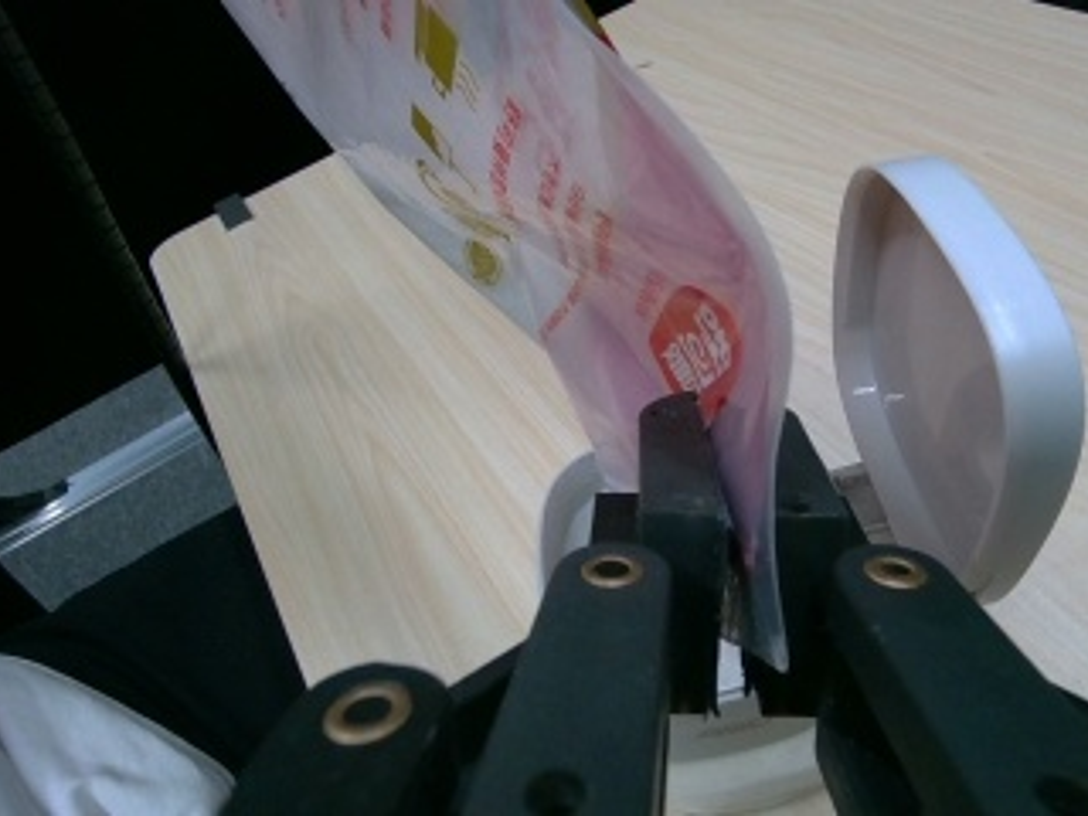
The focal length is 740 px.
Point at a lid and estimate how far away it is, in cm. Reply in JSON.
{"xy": [987, 362], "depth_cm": 10.6}
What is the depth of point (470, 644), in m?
0.285
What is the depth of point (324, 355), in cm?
41.6
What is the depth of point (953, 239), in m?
0.113
